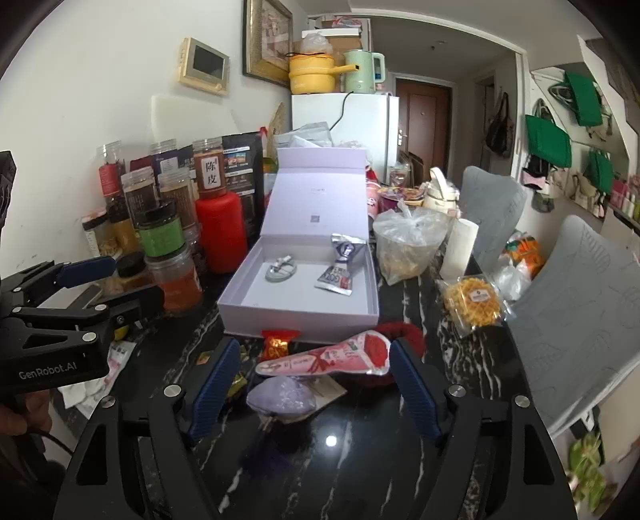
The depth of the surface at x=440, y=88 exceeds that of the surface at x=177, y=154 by 224.2 centimetres.
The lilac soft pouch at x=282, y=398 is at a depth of 19.4 centimetres.
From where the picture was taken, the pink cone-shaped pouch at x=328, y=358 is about 26.2 centimetres away.
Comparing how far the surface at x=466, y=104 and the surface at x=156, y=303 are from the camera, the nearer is the surface at x=156, y=303.
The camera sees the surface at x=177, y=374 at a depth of 28.1 centimetres.
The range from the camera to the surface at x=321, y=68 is 83.3 centimetres.
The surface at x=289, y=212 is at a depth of 52.5 centimetres.
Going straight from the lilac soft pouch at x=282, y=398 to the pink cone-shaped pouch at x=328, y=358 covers 8.2 centimetres.
